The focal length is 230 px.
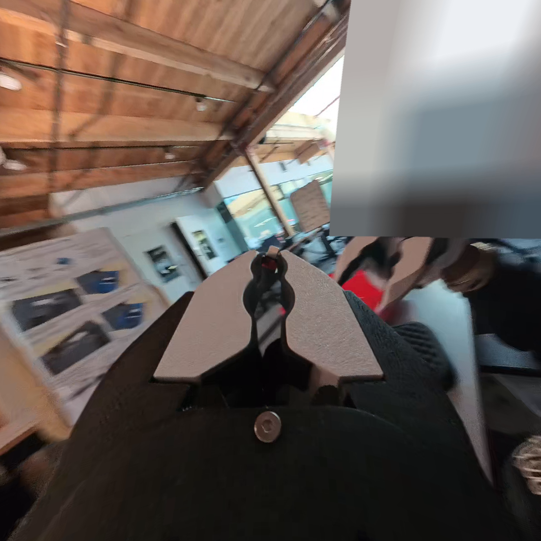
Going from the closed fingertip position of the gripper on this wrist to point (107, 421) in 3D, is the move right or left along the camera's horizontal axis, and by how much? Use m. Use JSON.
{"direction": "left", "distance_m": 0.038}

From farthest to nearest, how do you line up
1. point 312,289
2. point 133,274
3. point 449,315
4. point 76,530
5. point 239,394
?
point 133,274 > point 449,315 > point 239,394 > point 312,289 > point 76,530

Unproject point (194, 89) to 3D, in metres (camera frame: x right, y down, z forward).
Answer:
(-1.144, -2.714, 3.408)

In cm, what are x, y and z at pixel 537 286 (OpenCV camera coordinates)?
(36.2, 2.2, 30.8)

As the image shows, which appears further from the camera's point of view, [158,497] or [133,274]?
[133,274]

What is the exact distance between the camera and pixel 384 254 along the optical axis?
0.267 metres

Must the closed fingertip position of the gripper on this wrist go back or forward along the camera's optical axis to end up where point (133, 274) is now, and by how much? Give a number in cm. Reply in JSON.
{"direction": "forward", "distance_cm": 52.5}

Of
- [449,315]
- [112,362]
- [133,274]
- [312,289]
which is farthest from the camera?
[133,274]

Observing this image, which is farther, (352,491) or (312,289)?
(312,289)

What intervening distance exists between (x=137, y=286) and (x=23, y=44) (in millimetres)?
2950

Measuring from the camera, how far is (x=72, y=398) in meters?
0.487

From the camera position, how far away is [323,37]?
3.457 meters

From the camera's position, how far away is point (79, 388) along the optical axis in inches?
19.60

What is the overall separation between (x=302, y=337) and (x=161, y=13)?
355.3cm

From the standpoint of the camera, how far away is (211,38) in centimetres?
278.5

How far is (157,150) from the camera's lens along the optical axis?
4331 mm

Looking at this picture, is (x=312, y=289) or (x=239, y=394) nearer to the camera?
(x=312, y=289)

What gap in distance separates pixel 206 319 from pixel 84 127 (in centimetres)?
398.4

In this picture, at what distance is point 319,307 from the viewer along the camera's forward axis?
0.283ft

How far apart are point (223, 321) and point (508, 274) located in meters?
0.422

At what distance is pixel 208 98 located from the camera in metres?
3.667

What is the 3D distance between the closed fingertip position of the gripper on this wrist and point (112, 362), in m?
0.601

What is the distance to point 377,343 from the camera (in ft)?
0.238

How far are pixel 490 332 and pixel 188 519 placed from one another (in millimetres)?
494

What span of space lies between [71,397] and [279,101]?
16.556ft

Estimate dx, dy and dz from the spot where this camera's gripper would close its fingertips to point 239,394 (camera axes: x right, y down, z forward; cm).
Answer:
(-5.4, 22.5, 25.1)

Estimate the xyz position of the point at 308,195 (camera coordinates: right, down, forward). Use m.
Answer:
(0.279, -0.549, 1.672)
